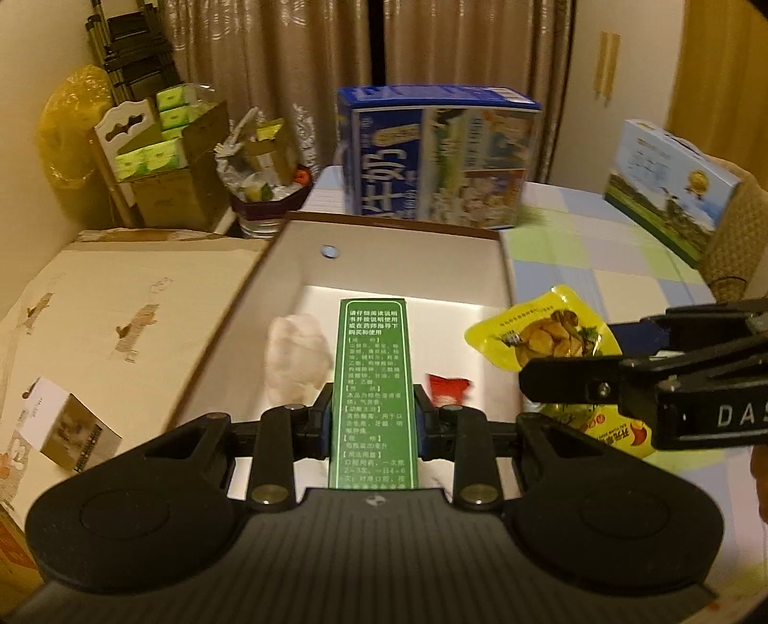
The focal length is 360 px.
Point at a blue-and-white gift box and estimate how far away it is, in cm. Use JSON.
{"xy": [667, 192], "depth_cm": 48.5}
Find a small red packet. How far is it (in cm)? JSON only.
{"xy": [447, 388], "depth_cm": 32.9}
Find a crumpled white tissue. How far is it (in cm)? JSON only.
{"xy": [295, 355], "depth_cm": 31.5}
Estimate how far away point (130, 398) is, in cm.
61.4
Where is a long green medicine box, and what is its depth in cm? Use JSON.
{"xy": [376, 384], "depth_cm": 11.9}
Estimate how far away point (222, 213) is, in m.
1.150
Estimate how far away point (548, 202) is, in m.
0.617
